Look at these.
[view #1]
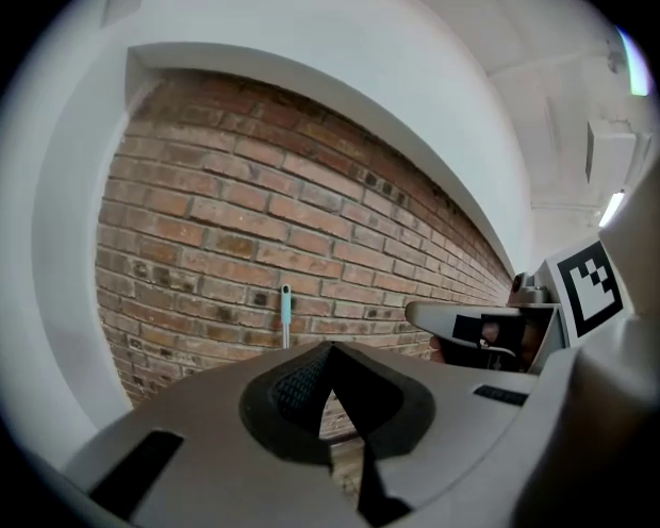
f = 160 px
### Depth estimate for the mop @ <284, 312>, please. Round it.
38 centimetres

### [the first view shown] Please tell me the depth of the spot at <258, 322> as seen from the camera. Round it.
39 centimetres

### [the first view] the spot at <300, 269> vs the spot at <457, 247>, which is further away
the spot at <457, 247>

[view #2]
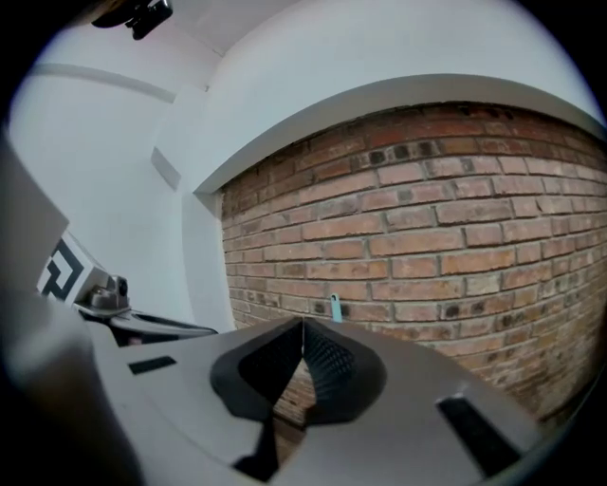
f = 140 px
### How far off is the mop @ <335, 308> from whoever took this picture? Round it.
36 centimetres

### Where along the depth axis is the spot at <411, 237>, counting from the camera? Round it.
30 centimetres

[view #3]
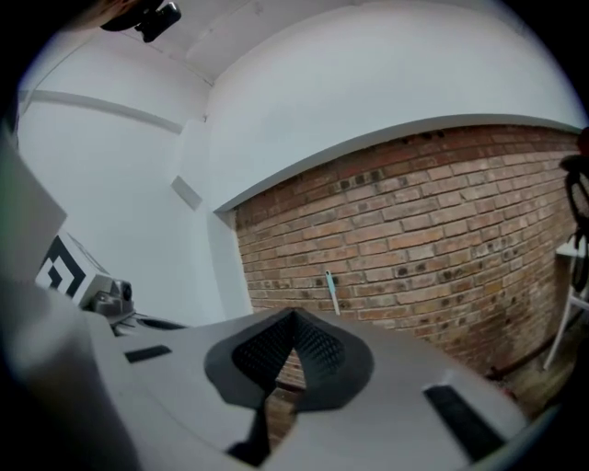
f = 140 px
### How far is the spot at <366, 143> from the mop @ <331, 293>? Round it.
63 centimetres

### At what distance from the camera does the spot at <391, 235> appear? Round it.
49 centimetres

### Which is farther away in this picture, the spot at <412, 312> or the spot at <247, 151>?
the spot at <247, 151>

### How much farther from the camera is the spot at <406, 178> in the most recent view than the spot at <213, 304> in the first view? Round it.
11 centimetres

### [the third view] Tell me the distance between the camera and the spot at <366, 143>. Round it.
45 centimetres

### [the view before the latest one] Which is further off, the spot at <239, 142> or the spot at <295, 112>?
the spot at <239, 142>

